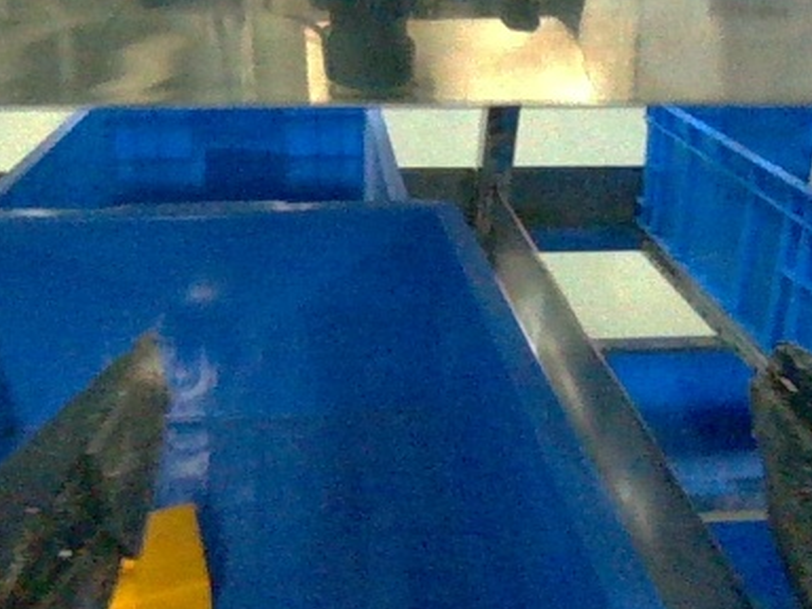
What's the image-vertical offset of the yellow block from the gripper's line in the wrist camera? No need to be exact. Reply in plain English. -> Should be 348 millimeters down.
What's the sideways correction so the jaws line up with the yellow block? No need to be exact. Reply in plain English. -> Just about 124 millimeters left.
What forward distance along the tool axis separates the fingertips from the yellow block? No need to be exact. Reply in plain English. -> That'd be 206 millimeters.
